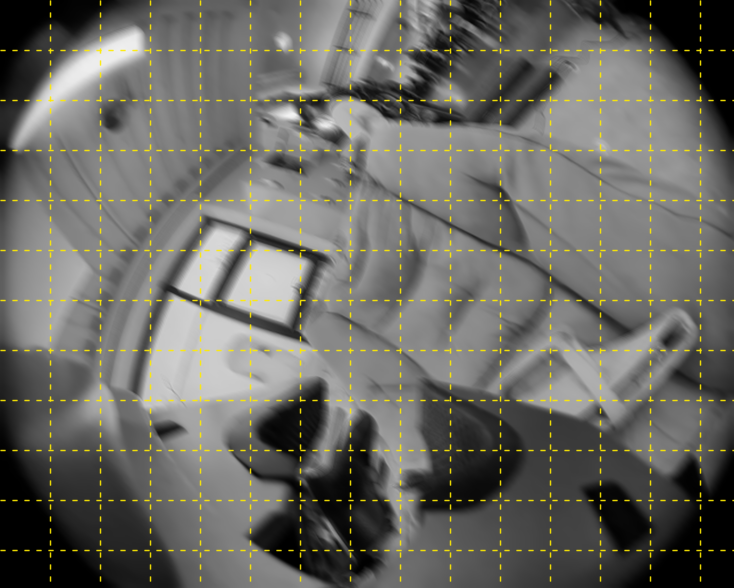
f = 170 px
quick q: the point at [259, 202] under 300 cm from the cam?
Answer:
Yes
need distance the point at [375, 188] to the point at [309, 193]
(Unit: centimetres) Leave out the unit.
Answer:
121.5
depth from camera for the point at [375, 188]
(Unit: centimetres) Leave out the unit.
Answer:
38.2
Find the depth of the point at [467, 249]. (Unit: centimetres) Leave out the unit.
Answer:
33.2
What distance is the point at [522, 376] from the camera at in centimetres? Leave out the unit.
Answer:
28.6
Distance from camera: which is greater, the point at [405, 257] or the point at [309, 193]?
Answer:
point at [309, 193]
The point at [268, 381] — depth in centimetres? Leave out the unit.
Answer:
95.0
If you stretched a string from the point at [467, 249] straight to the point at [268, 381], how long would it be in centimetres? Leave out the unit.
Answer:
123.1
